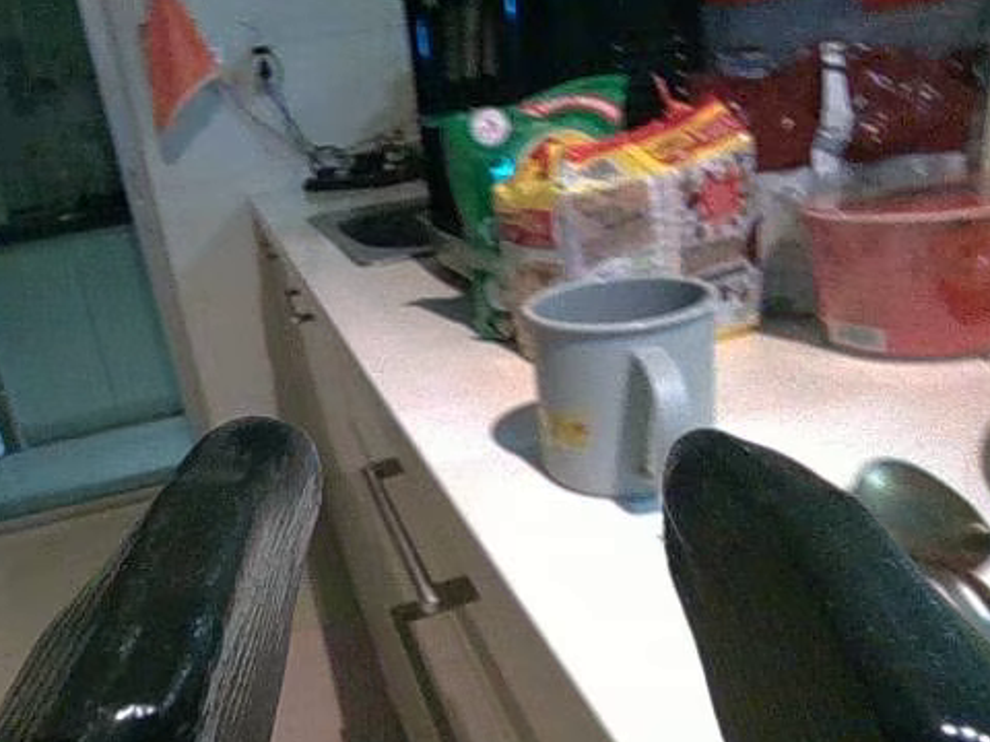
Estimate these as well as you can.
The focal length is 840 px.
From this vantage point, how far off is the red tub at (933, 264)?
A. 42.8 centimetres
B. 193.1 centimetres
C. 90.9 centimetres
A
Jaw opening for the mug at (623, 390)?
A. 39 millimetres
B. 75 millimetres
B
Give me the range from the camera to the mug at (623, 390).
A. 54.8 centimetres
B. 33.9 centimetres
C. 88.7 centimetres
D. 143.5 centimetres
B
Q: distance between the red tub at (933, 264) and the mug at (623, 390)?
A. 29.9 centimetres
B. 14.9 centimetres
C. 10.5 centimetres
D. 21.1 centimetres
D
